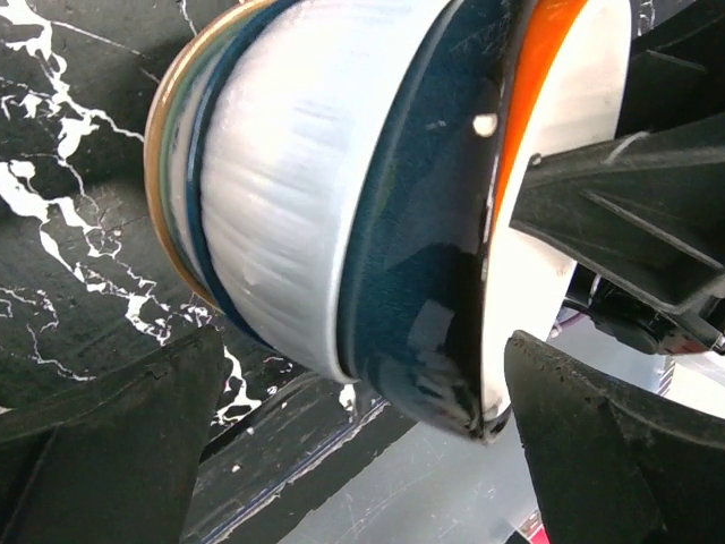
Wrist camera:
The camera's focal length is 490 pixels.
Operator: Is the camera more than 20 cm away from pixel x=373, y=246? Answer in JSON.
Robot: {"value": false}
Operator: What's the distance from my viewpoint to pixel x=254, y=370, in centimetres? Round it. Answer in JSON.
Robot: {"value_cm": 30}
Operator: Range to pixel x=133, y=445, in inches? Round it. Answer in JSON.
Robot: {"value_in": 4}
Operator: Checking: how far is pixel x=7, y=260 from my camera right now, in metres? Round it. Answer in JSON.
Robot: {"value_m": 0.20}
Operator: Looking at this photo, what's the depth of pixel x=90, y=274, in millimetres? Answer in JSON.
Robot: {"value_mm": 224}
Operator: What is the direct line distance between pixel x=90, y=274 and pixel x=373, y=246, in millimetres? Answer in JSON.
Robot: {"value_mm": 170}
